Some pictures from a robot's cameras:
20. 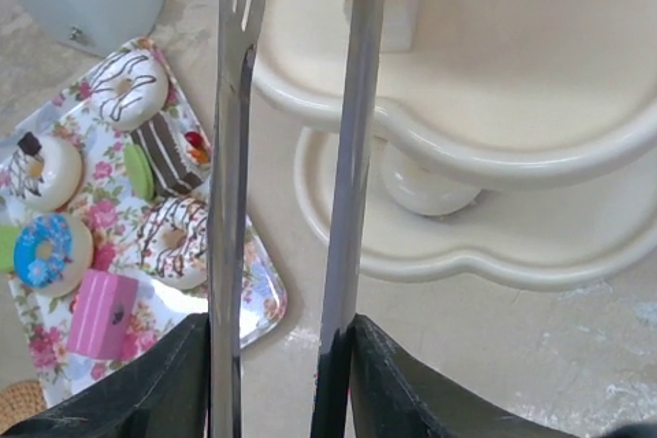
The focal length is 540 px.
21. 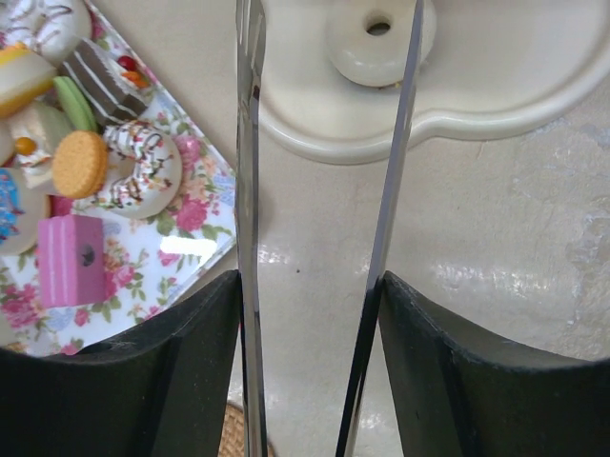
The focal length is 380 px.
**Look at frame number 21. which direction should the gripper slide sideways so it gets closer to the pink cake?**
left

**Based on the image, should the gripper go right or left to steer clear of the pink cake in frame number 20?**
right

